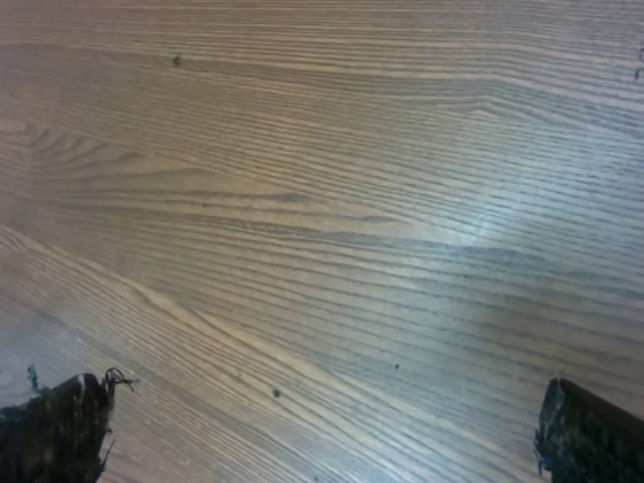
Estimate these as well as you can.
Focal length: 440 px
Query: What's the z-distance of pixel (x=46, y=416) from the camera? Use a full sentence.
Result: The distance from the camera to pixel (x=46, y=416) comes out to 7.4 cm.
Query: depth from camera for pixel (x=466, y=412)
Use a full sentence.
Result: In this image, the depth of pixel (x=466, y=412) is roughly 27.9 cm.
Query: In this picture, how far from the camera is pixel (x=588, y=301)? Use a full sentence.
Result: From where the picture was taken, pixel (x=588, y=301) is about 24.9 cm away.
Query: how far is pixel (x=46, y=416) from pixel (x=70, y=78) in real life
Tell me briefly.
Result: From pixel (x=70, y=78) to pixel (x=46, y=416) it is 49.1 cm.
